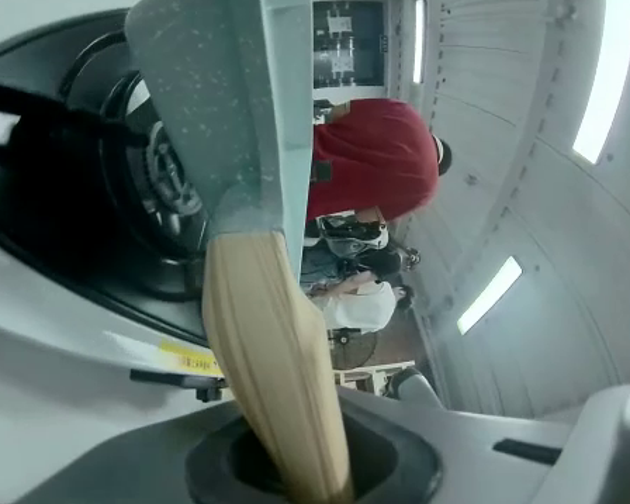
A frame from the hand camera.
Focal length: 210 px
Along the camera's viewing axis, the spot at (342, 186) is 73 centimeters out.
Of the spot at (153, 389) and the spot at (422, 92), the one nearer the lens is the spot at (153, 389).
distance from the spot at (366, 382) to the spot at (153, 389) is roughly 255 centimeters
A straight line from the spot at (481, 358) to the spot at (342, 186) would be 269 centimeters long.
Between the spot at (207, 359) and the spot at (438, 258), the one more in the foreground is the spot at (207, 359).
distance from the spot at (422, 92) to the spot at (207, 359) is roughly 388 centimeters
